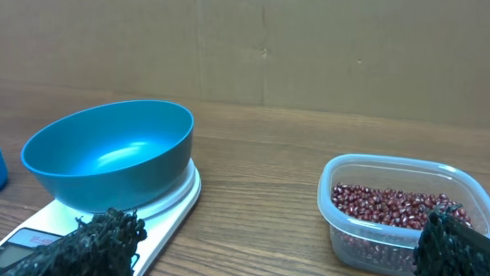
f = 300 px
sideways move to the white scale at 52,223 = 0.240 meters left
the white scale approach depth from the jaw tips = 0.159 meters
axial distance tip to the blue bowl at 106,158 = 0.247 meters
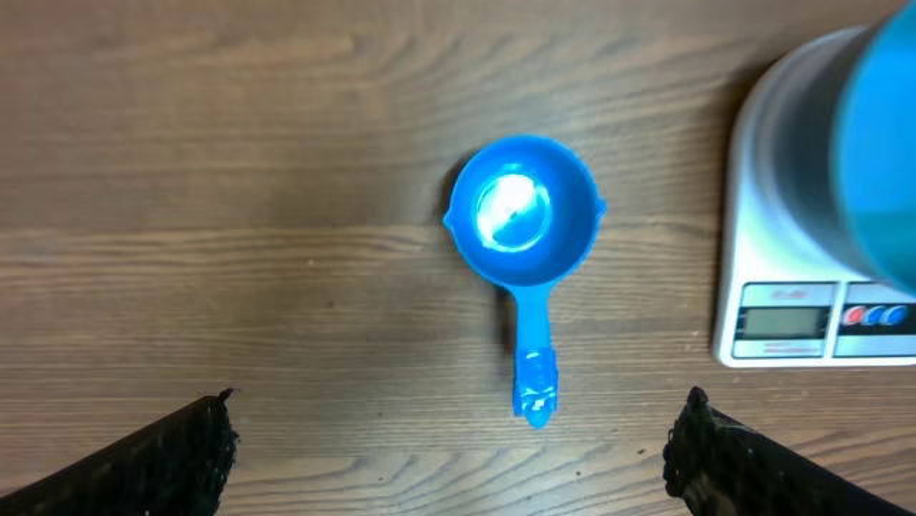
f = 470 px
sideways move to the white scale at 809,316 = 0.238 meters right
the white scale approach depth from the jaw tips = 0.194 meters
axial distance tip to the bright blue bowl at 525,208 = 0.221 meters
